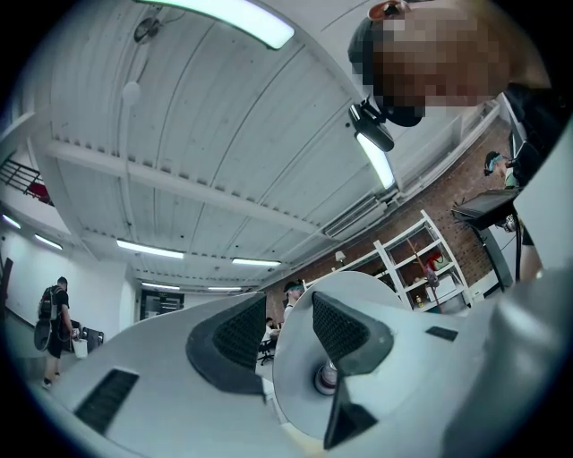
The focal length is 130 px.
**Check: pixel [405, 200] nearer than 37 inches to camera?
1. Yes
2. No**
2.

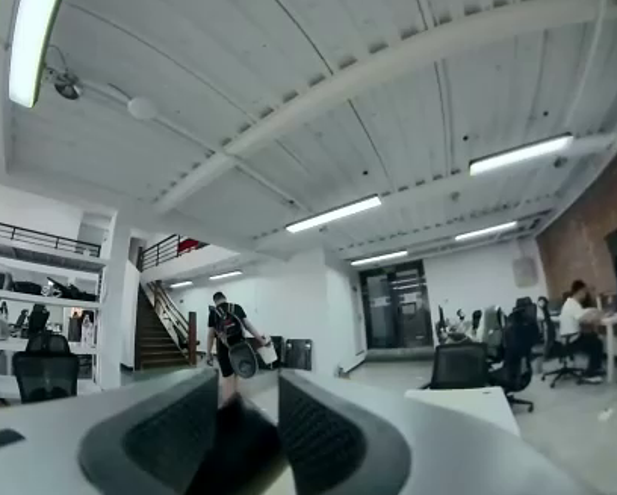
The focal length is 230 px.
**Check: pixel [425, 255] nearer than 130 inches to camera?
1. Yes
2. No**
2.

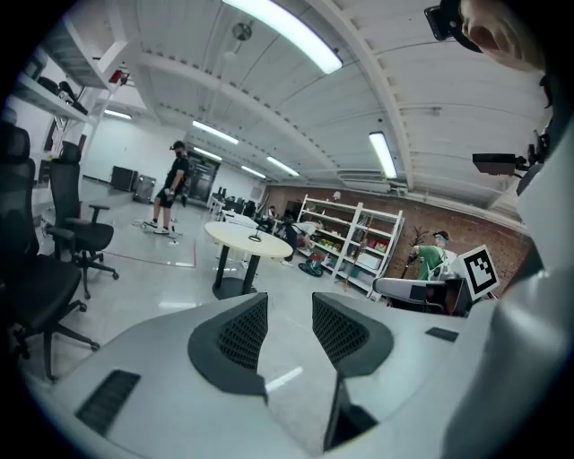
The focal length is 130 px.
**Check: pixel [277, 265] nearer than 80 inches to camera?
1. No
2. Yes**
1.

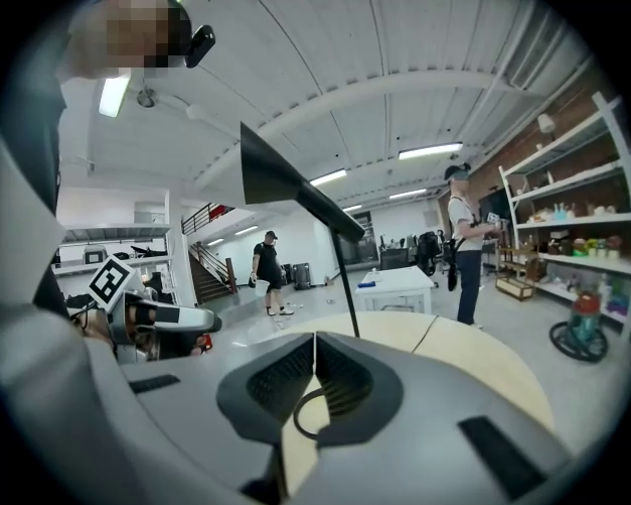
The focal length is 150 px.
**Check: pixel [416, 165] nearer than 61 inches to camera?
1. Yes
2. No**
2.

